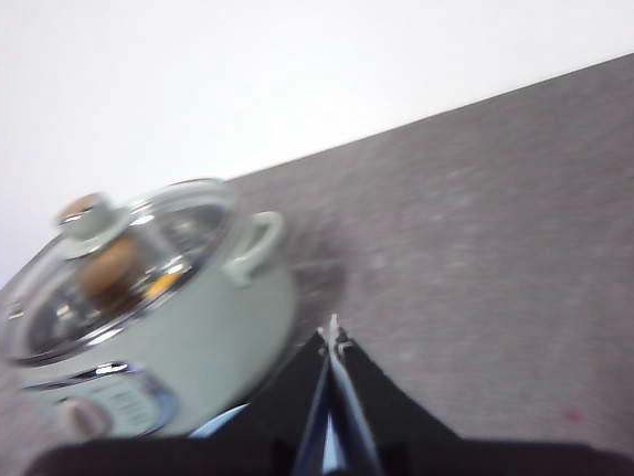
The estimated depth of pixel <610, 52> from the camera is 63.8 centimeters.
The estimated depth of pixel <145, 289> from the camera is 53.2 centimeters.
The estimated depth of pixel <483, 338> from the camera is 37.6 centimeters.
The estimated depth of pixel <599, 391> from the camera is 30.5 centimeters.
